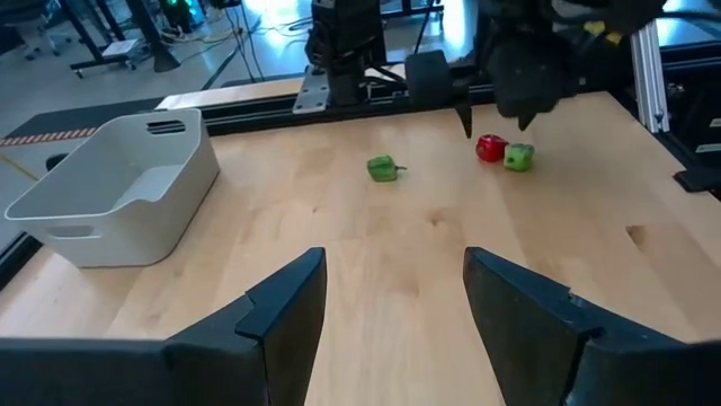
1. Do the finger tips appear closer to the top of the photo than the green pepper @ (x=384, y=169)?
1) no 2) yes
1) no
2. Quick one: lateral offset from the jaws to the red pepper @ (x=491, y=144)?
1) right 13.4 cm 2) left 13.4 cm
1) right 13.4 cm
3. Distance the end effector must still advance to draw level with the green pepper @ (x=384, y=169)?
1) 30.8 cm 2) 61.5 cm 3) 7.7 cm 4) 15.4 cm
1) 30.8 cm
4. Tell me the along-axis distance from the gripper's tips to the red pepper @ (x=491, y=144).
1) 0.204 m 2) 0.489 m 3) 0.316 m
3) 0.316 m
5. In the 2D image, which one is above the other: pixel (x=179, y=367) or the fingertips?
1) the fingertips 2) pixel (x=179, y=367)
1) the fingertips
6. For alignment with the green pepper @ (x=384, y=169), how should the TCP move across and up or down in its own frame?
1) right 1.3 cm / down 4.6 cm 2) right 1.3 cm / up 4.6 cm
1) right 1.3 cm / down 4.6 cm
